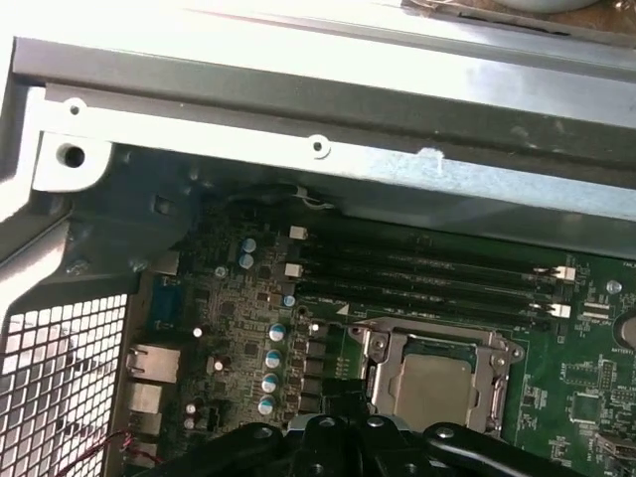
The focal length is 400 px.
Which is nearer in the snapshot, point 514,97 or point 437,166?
point 437,166

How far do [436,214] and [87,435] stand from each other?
0.614 ft

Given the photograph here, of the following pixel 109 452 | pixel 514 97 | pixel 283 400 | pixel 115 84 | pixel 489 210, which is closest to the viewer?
pixel 115 84

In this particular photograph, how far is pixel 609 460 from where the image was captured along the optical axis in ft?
0.74

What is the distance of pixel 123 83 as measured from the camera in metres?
0.08

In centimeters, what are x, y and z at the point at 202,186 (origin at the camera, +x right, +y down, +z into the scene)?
(-5.0, -2.5, 17.4)

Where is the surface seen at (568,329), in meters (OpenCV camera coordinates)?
(0.148, 0.050, 0.228)

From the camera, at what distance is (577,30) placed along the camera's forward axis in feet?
0.82

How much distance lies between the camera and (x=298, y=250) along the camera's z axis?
211 millimetres

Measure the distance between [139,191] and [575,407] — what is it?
10.10 inches

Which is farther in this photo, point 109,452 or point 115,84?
point 109,452

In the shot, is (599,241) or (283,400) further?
(283,400)

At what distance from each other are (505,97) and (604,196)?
0.20 metres

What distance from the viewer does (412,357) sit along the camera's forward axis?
0.22 meters

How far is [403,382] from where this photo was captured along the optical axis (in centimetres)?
21.8

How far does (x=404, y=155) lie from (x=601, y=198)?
4.1cm

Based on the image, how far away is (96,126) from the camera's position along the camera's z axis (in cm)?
8.0

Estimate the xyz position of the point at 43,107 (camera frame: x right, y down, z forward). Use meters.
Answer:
(-0.056, -0.028, 0.080)

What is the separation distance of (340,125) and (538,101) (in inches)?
9.24

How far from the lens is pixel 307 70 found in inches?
9.97

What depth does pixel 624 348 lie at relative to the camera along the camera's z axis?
0.747 feet

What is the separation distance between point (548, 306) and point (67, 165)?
0.23 m

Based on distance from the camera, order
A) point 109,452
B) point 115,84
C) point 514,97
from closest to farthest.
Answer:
point 115,84, point 109,452, point 514,97
